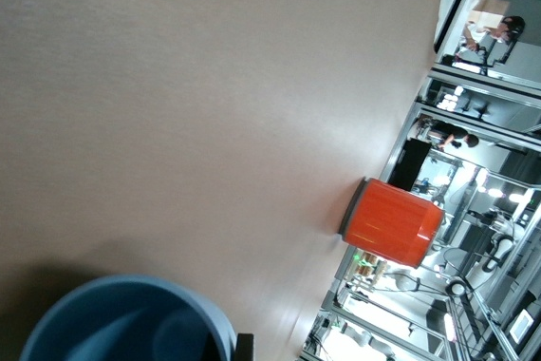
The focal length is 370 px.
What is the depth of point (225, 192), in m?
0.246
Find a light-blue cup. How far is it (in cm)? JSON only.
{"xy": [138, 329], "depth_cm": 18.9}
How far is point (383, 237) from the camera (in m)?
0.896
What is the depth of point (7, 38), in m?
0.092
